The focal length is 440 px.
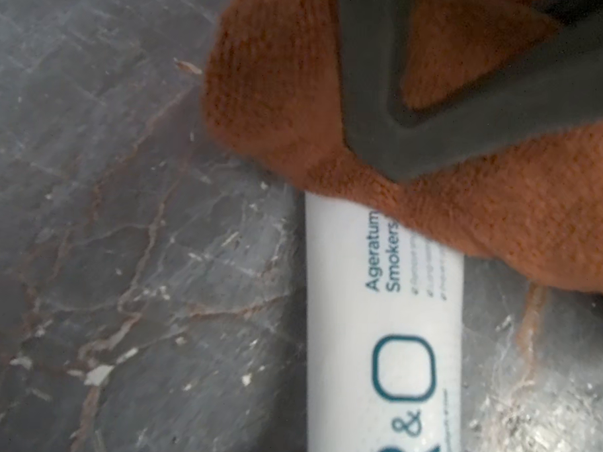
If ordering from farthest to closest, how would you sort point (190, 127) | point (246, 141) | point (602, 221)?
point (190, 127) > point (246, 141) > point (602, 221)

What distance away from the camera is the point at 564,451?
0.318 ft

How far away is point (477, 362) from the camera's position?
10.4cm

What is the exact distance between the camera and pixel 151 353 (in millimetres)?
106

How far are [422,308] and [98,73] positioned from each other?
0.101 m

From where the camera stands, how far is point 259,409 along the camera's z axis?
0.102 m

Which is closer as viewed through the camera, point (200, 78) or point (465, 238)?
point (465, 238)

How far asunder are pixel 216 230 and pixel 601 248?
86 mm

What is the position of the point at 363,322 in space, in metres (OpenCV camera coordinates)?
(0.012, 0.017, 0.084)

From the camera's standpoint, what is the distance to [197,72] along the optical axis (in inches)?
5.07

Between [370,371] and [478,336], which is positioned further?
[478,336]

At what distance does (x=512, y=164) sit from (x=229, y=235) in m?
0.069

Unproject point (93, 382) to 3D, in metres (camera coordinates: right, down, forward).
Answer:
(-0.044, 0.032, 0.104)

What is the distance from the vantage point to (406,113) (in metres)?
0.080

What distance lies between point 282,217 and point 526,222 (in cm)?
6.0

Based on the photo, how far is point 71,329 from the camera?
4.25 inches

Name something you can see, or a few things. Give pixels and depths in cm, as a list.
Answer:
- white toothpaste tube (382,352): 8.0 cm

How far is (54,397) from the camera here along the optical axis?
0.104 m
